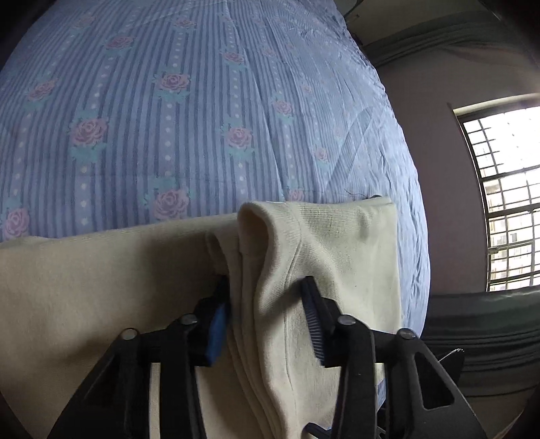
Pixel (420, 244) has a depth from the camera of 0.50 m.
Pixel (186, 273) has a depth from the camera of 0.10 m.
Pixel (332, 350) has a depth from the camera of 0.06 m.
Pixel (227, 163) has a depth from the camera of 0.13 m.
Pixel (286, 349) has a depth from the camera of 0.11 m.
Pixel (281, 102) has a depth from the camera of 0.17 m.
